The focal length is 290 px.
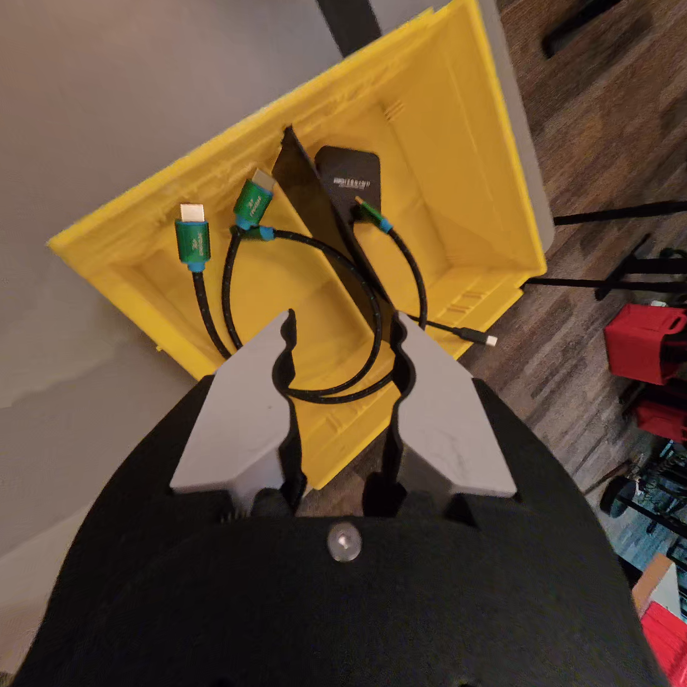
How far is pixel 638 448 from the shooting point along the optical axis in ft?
8.499

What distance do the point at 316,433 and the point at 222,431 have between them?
19.2 centimetres

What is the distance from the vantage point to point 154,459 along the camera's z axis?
6.7 centimetres

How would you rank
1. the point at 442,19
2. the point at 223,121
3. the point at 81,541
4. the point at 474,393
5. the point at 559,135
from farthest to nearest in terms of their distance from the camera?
the point at 559,135
the point at 223,121
the point at 442,19
the point at 474,393
the point at 81,541

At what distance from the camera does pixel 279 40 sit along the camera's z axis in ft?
0.750

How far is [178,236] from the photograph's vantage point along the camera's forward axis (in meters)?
0.178

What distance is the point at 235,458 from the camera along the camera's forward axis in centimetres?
6.7

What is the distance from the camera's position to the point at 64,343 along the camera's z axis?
21.6 cm

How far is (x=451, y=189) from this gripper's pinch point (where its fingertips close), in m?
0.211

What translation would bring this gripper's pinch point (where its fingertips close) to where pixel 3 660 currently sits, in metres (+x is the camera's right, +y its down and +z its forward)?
(-0.289, 0.284, 0.092)

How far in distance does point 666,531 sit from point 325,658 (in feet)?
19.372

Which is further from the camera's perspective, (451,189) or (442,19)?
(451,189)

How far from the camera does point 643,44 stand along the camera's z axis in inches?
55.34

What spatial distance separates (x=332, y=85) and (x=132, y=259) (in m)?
0.171

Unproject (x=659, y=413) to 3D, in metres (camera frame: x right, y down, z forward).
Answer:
(2.437, 0.537, 2.224)

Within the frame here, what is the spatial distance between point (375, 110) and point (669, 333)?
2274mm

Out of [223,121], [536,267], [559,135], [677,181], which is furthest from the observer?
[677,181]

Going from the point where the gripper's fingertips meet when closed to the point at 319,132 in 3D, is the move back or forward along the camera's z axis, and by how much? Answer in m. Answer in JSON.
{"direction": "forward", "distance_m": 0.077}

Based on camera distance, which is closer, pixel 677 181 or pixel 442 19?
pixel 442 19

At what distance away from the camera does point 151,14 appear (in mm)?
196

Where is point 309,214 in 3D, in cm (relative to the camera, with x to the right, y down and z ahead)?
(-2.7, -10.4, 23.3)

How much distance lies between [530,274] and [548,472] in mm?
261

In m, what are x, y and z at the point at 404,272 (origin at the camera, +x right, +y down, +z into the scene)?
(0.069, -0.080, 0.323)

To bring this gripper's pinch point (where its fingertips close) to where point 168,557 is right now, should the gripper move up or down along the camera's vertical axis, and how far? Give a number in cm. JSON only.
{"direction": "down", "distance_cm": 5.0}

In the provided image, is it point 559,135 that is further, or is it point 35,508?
point 559,135

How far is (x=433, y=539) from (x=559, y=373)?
2.167 meters

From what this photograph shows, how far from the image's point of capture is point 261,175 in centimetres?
19.3
